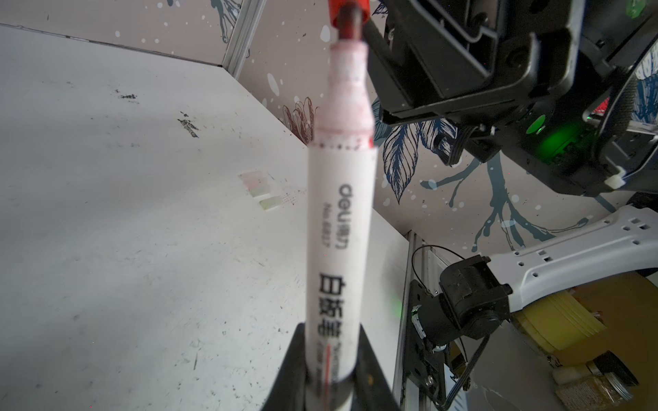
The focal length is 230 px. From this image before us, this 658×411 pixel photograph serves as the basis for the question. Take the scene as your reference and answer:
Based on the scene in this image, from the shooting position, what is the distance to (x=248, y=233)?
1.083 feet

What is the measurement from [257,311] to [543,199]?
2.148ft

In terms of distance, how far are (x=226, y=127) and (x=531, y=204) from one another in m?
0.715

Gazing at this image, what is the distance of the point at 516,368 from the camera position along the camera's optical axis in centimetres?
49.7

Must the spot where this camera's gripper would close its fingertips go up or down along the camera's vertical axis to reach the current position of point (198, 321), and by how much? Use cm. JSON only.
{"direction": "down", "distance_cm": 5.9}

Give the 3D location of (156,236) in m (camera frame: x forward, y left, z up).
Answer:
(0.254, 0.188, -0.037)

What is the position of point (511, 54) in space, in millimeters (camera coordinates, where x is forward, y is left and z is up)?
(100, -79, 59)

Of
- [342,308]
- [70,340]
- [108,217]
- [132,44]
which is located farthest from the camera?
[132,44]

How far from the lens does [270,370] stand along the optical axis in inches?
9.20

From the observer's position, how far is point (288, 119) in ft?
2.364

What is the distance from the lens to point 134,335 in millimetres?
192

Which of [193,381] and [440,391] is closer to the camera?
[193,381]

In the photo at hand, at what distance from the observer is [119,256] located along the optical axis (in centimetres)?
22.2

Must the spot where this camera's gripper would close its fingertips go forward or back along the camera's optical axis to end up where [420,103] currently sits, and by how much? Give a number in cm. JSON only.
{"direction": "forward", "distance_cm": 3.7}

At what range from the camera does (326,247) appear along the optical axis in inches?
2.06

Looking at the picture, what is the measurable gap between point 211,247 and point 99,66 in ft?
1.182

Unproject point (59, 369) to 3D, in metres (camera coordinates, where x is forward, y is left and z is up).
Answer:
(0.159, 0.185, -0.109)

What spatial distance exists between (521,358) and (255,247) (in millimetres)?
657

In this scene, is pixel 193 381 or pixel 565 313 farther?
pixel 565 313

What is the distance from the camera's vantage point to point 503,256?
0.327m

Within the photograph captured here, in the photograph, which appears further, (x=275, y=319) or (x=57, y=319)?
(x=275, y=319)

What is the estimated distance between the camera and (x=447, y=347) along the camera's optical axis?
1.312 feet

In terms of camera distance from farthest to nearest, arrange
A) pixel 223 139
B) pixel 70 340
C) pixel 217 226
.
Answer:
pixel 223 139, pixel 217 226, pixel 70 340

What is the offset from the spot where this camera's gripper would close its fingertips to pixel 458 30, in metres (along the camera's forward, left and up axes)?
(0.002, -0.055, 0.117)

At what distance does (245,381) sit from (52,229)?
216mm

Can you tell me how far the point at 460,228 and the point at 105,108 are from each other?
76.7 cm

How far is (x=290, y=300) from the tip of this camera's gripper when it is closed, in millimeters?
222
